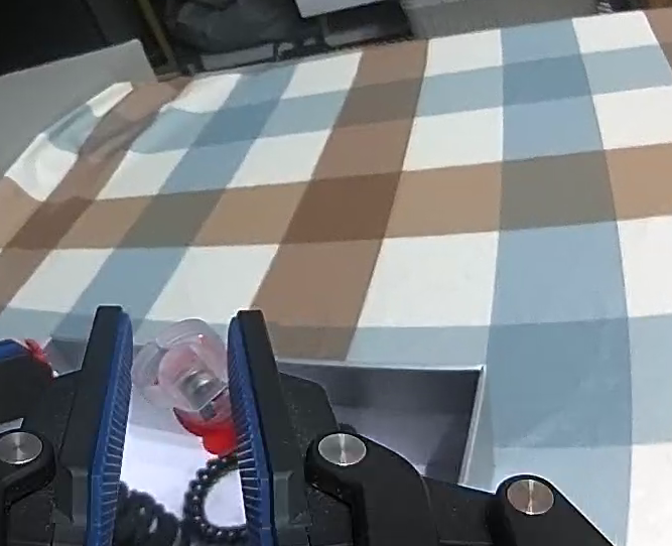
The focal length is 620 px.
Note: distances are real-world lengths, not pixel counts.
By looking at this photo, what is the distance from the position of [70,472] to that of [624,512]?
19.5 cm

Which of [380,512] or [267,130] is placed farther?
[267,130]

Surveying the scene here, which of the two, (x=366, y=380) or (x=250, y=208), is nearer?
(x=366, y=380)

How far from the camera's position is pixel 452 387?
0.193m

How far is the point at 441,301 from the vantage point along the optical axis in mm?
298

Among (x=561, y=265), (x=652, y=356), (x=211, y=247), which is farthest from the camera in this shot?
(x=211, y=247)

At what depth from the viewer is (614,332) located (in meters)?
0.253

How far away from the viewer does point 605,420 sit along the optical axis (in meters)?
0.225

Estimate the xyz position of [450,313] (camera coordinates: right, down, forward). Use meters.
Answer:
(0.055, 0.020, 0.291)

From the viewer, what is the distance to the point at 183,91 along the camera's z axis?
59.0 cm

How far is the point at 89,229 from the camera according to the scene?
44.6 centimetres

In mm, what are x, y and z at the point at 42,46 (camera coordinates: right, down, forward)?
(-1037, -804, 1940)

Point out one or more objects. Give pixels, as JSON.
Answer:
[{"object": "similar clear-and-red ring", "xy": [191, 375]}, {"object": "black beaded bracelet", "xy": [212, 496]}, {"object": "black coiled hair tie", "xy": [146, 536]}]

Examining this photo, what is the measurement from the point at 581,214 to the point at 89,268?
0.315 m

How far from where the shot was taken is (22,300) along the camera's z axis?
39.5 cm

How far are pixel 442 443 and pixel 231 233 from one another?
0.221m

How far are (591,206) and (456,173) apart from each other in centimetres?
9.0

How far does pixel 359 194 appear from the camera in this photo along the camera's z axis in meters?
0.384
